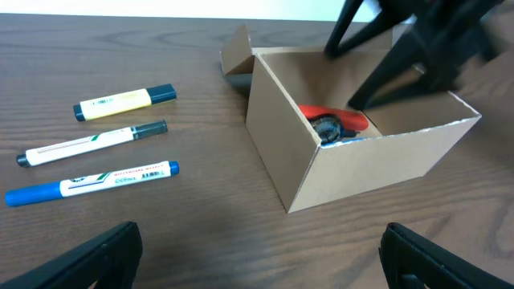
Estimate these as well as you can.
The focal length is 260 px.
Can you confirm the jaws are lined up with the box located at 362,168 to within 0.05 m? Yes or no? No
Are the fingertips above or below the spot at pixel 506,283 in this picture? Above
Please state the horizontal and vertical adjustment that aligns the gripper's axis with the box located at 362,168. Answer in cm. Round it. 9 cm right / 5 cm down
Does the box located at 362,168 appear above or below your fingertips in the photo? Above
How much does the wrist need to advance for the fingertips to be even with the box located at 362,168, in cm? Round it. Approximately 13 cm
